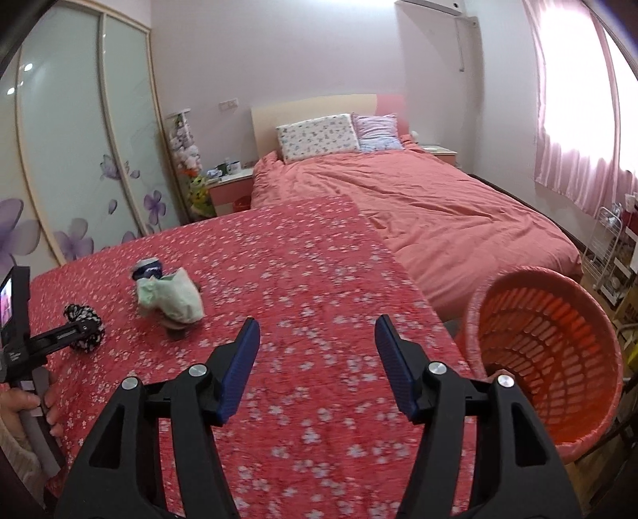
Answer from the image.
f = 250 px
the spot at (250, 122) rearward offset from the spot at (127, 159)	0.7 m
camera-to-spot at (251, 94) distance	1.7 m
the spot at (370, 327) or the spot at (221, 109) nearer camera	the spot at (370, 327)
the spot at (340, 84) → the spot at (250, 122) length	0.9 m
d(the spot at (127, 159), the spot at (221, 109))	1.0 m
